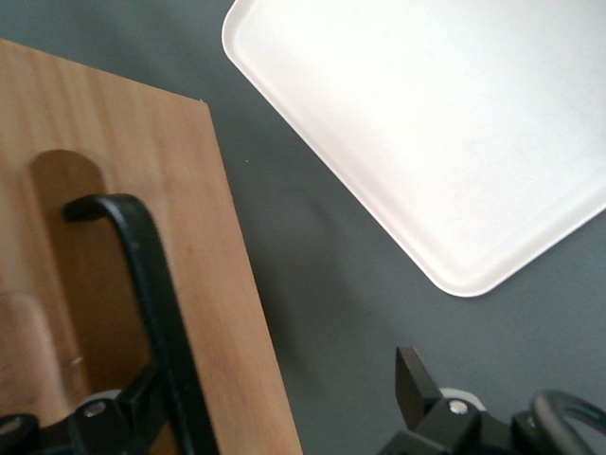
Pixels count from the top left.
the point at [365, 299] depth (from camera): 378 millimetres
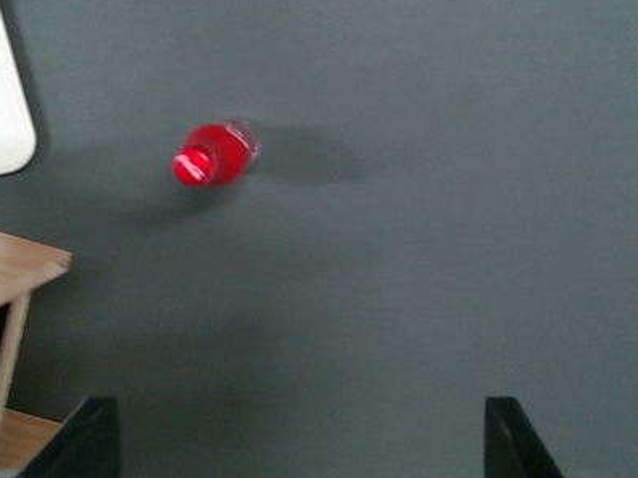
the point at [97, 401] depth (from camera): 142 millimetres
